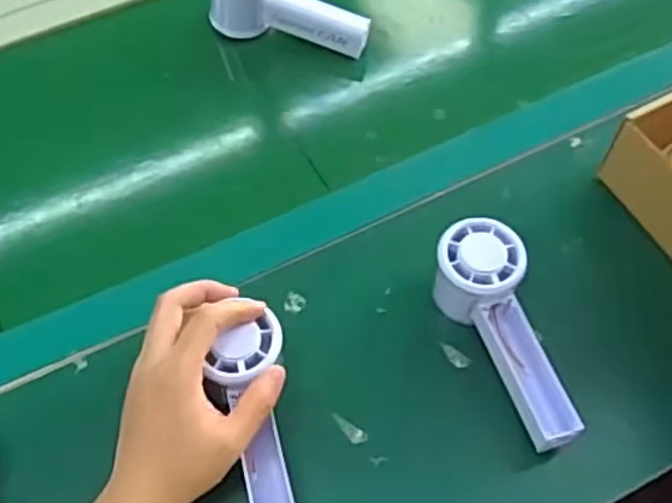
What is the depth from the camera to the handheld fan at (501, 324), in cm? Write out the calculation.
Edge pixels: (463, 219), (539, 454)
Real size parallel to the image plane ≈ 16.8 cm
Size in the image = √((539 - 463)² + (454 - 219)²) = 247 px
Focal length ≈ 750 px
Depth = focal length × real size / size in the image = 750 × 16.8 / 247 = 51.0 cm
